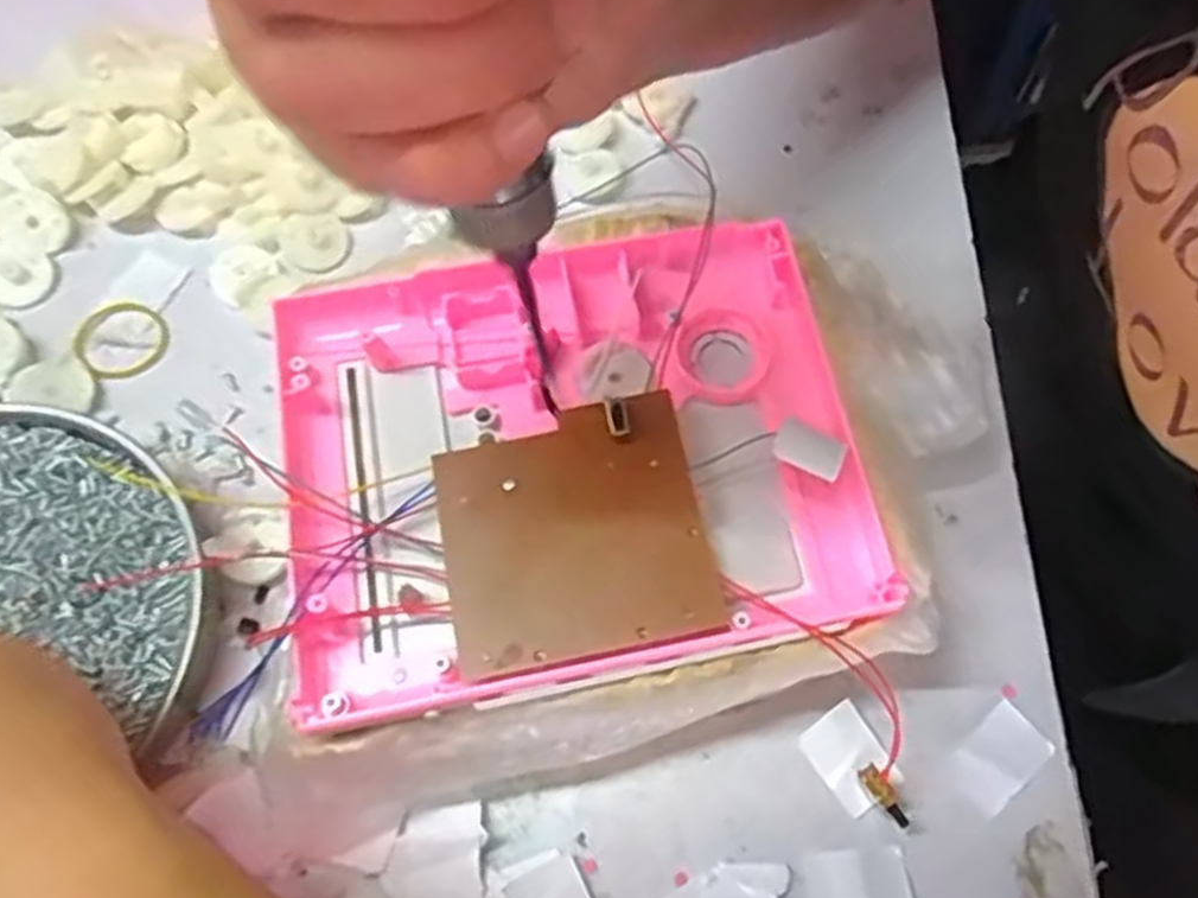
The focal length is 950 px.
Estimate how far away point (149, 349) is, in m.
0.327
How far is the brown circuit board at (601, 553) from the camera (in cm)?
27.1
